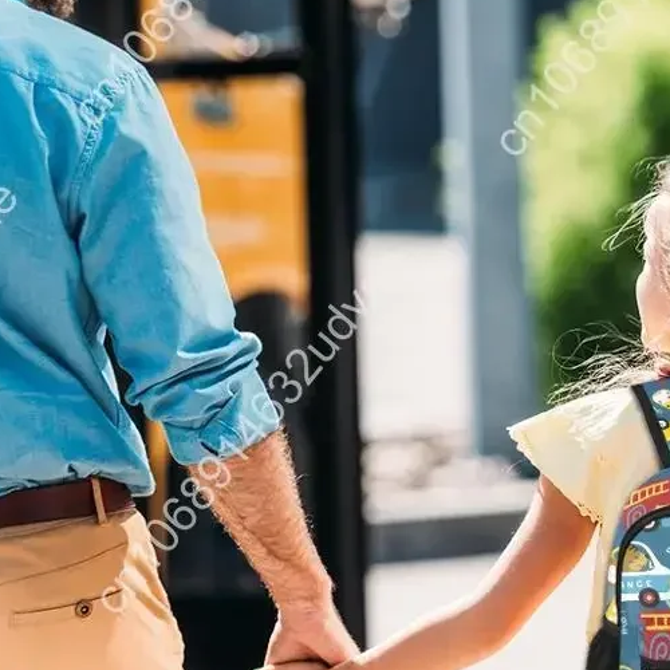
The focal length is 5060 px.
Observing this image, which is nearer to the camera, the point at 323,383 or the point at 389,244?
the point at 323,383

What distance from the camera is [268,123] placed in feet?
48.3

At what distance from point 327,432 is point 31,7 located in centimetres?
627

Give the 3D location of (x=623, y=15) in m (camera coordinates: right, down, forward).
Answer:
(1.68, -1.86, 29.38)

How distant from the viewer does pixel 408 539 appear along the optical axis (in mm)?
23927

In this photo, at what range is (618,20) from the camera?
1147 inches

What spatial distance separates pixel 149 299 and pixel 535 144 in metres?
24.2

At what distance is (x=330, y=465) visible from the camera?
12.0 meters

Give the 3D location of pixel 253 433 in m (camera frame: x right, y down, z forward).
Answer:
(-0.09, 0.11, 5.66)

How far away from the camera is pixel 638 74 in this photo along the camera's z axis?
28766 millimetres

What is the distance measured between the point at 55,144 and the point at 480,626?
2.64 ft

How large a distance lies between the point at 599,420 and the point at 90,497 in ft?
2.10

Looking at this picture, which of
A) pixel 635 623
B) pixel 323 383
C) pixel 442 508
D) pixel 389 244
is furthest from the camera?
pixel 389 244

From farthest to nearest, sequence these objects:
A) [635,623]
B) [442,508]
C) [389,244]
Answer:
[389,244] → [442,508] → [635,623]

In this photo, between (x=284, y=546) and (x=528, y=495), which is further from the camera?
(x=528, y=495)

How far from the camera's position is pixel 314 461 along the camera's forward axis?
1217 cm

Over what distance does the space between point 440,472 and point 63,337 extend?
22560mm

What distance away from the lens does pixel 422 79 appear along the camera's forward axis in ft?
219

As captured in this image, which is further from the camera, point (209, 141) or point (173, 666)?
point (209, 141)

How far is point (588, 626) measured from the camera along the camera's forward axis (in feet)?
17.9

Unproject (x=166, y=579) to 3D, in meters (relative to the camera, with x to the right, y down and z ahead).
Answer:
(-0.44, 0.64, 13.28)

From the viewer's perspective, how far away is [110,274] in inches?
217

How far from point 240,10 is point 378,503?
36.1 ft
